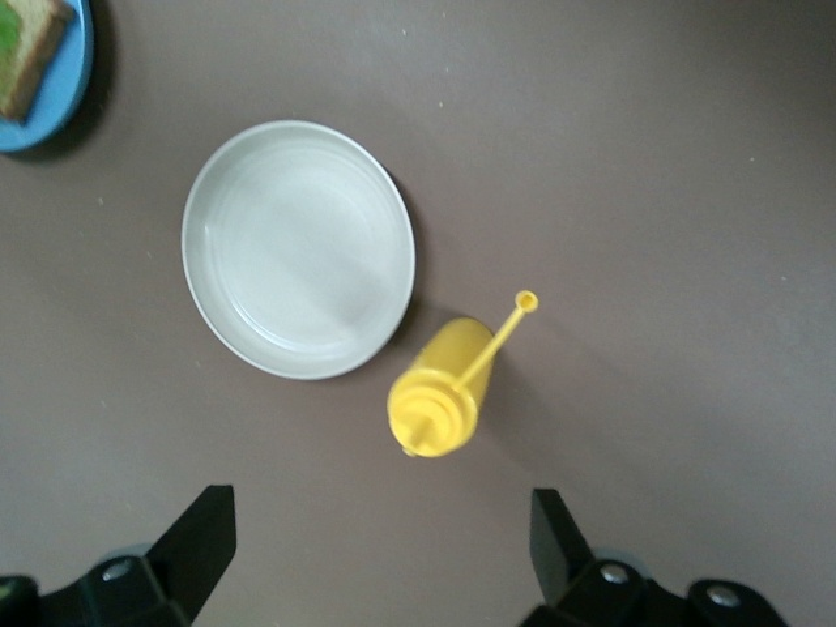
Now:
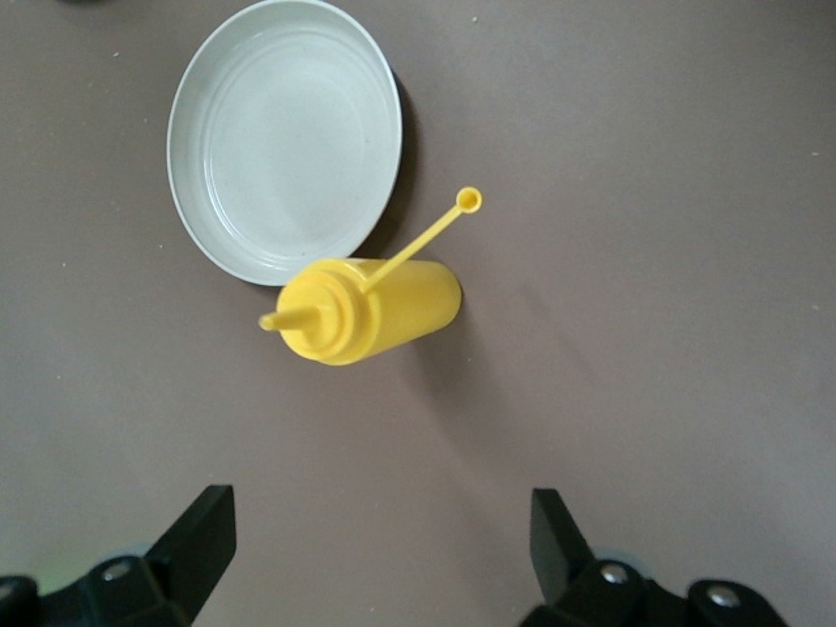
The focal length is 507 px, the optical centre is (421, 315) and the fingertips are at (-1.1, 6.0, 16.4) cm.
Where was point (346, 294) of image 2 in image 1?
[448, 398]
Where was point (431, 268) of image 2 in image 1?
[465, 327]
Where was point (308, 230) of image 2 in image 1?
[340, 318]
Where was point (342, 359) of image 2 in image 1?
[454, 447]
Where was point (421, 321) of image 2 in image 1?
[483, 382]
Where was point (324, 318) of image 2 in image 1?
[437, 423]
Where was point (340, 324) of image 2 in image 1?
[451, 424]
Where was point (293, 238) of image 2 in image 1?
[327, 328]
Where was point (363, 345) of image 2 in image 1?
[469, 432]
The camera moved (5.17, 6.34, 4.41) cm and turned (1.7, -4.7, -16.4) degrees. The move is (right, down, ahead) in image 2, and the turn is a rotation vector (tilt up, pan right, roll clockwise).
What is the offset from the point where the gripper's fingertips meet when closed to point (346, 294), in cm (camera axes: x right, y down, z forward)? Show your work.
In image 1: (448, 398)
Lens distortion: small
Corrected for the turn = (448, 398) rotated by (-1.7, 4.7, 16.4) degrees = (463, 424)
Shift in y = 424 - 294 = 130 px
Pixels from centre = 424 - 315 = 109 px
Depth = (focal length * move down - pixels from centre * move ahead) / shift = (507 * 6.34 - 109 * 4.41) / 130 = (3214.38 - 480.69) / 130 = 2733.69 / 130 = 21.0 cm
Right of the camera = (x - centre x) * depth / focal length = (346 - 421) * 21.0 / 507 = -3.1 cm
Down from the camera = (y - centre y) * depth / focal length = (294 - 315) * 21.0 / 507 = -0.9 cm
Offset = (right, down, depth) - fingertips = (-3.1, -0.9, 21.0) - (-1.1, 6.0, 16.4) = (-2.0, -6.9, 4.6) cm
Between the fingers? no
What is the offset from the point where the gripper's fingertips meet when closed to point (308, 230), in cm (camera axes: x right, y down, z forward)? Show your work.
In image 1: (340, 318)
Lens distortion: small
Corrected for the turn = (340, 318) rotated by (-1.7, 4.7, 16.4) degrees = (382, 316)
Shift in y = 316 - 230 = 86 px
Pixels from centre = 316 - 315 = 1 px
Depth = (focal length * move down - pixels from centre * move ahead) / shift = (507 * 6.34 - 1 * 4.41) / 86 = (3214.38 - 4.41) / 86 = 3209.97 / 86 = 37.3 cm
Right of the camera = (x - centre x) * depth / focal length = (308 - 421) * 37.3 / 507 = -8.3 cm
Down from the camera = (y - centre y) * depth / focal length = (230 - 315) * 37.3 / 507 = -6.3 cm
Offset = (right, down, depth) - fingertips = (-8.3, -6.3, 37.3) - (-1.1, 6.0, 16.4) = (-7.2, -12.3, 20.9) cm
Between the fingers? no
